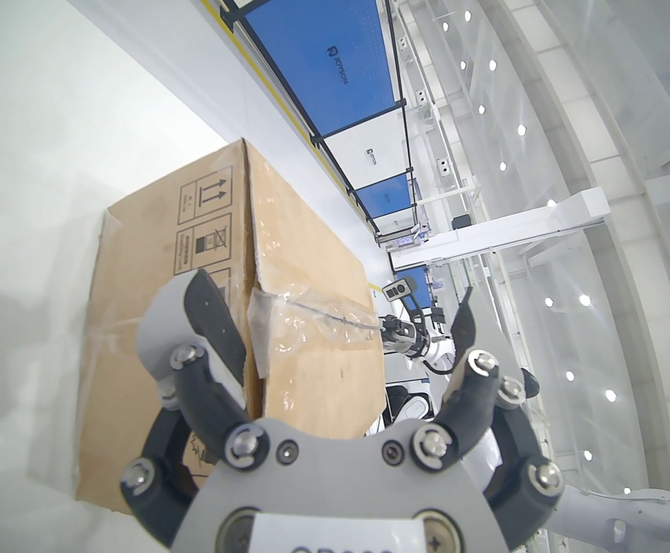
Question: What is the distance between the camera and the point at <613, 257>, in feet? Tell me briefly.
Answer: Its depth is about 15.8 feet.

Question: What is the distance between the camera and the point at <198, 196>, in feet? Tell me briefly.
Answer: Its depth is about 0.6 feet.

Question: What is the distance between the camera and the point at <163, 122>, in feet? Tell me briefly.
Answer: Its depth is about 1.0 feet.

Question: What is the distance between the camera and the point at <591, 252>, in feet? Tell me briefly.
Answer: Its depth is about 17.1 feet.

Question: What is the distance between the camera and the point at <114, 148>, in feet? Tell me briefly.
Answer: Its depth is about 0.8 feet.

